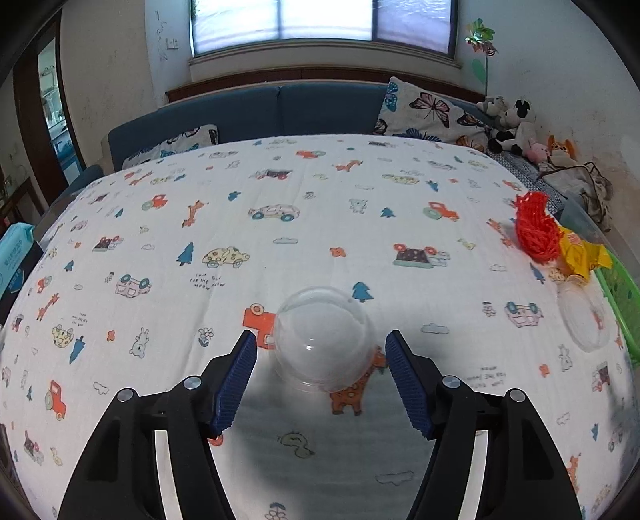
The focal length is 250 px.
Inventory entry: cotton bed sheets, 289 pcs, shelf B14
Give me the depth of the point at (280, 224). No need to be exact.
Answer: approx. 236 mm
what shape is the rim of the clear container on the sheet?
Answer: The rim is round.
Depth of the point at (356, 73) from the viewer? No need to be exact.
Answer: approx. 1042 mm
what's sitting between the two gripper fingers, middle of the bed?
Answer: a clear plastic bowl
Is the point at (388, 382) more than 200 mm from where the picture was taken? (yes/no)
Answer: no
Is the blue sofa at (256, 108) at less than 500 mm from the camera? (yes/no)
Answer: no
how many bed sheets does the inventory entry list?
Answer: It lists 289 pcs of cotton bed sheets.
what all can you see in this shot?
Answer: A bed with a patterned sheet, a clear plastic bowl, a red mesh bundle, something yellow, a green basket, pillows, stuffed toys and a window.
